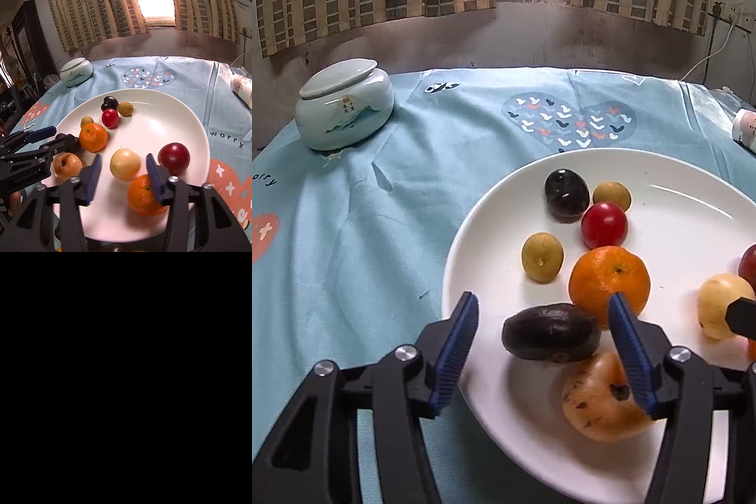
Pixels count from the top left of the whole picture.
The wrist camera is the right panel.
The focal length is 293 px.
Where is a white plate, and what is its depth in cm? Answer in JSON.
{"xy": [685, 215], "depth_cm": 22.5}
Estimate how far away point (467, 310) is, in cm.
10.6
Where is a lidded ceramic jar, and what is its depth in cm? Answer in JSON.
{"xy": [345, 106], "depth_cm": 24.6}
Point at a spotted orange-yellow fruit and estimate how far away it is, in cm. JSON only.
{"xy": [601, 401], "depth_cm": 10.0}
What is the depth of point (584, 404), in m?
0.100
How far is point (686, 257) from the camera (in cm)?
19.6
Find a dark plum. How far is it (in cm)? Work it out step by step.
Position in the image: (566, 195)
Opposite edges: (544, 195), (589, 195)
Apparent size = 589 - 544 = 45 px
Real size ≈ 3.2 cm
Depth = focal length × real size / apparent size = 293 × 3.2 / 45 = 20.8 cm
